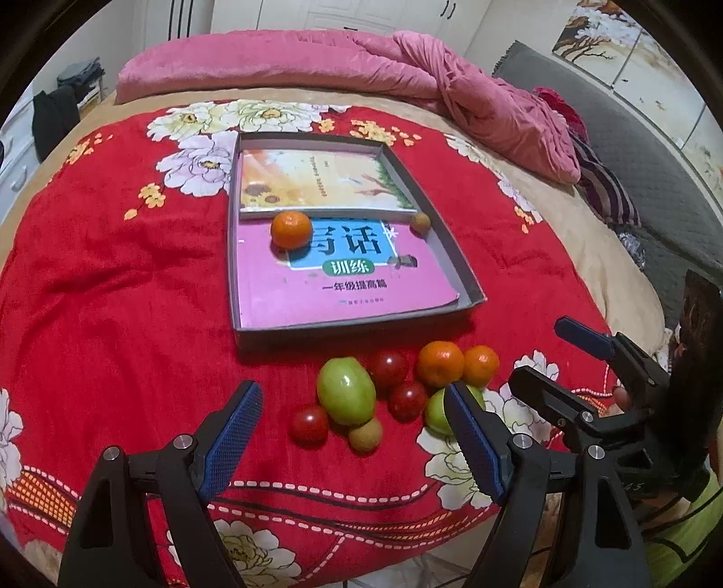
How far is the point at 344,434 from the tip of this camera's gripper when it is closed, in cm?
8.6

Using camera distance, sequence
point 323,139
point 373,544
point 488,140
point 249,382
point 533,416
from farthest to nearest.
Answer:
point 488,140 > point 323,139 > point 533,416 > point 373,544 > point 249,382

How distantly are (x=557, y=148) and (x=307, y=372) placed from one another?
1.051m

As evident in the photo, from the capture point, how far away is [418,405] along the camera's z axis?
20.8cm

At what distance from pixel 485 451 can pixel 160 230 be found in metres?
0.307

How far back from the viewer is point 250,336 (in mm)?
181

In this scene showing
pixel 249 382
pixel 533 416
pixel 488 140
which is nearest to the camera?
pixel 249 382

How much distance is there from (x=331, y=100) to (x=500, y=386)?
0.662 meters

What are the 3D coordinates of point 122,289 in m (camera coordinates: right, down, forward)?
(-0.221, -0.019, 0.195)

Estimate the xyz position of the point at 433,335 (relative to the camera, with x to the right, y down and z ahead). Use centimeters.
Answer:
(7.3, 2.5, 25.6)

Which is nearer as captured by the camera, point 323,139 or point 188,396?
point 188,396

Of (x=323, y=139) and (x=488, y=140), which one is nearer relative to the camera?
(x=323, y=139)

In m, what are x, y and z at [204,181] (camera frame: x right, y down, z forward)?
(-0.182, -0.153, 0.273)

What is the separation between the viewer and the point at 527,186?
0.560 m

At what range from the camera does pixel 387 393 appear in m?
0.218

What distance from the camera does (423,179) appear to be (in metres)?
0.392

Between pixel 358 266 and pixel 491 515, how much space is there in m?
0.284

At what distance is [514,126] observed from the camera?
533 millimetres

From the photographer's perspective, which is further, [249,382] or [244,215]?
[244,215]

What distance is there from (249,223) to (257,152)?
14.0 centimetres

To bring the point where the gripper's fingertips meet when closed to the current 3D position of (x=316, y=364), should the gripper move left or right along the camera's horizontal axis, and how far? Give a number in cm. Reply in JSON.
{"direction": "left", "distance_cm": 3.0}

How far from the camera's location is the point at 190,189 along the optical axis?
257 mm

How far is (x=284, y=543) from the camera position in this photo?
0.462ft

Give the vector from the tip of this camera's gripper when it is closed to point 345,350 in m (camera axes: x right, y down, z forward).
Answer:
(-0.008, -0.002, 0.093)

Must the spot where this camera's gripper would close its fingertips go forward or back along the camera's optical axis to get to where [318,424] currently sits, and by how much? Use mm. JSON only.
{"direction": "forward", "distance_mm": 47}

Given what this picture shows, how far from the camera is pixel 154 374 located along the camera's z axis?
0.164 metres

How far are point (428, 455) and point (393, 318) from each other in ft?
0.380
